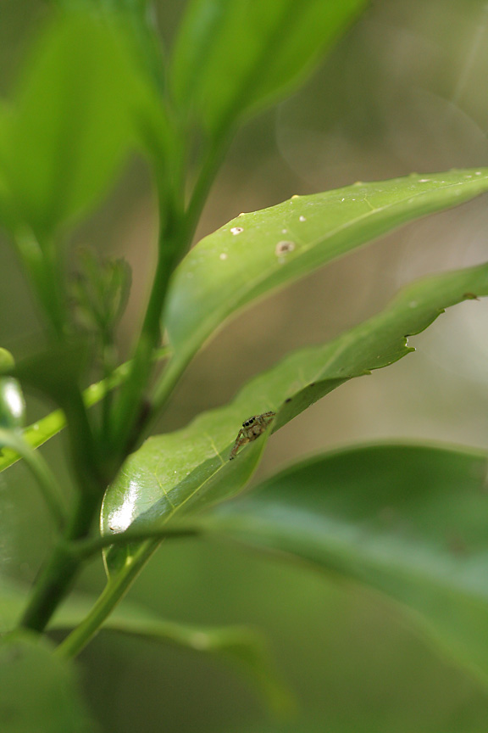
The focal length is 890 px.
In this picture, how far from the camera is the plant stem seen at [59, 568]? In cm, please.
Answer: 9.0 cm
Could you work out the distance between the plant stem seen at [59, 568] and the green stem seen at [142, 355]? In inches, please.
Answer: 0.9 in
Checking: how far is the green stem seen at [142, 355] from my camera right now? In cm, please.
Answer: 9.2 cm
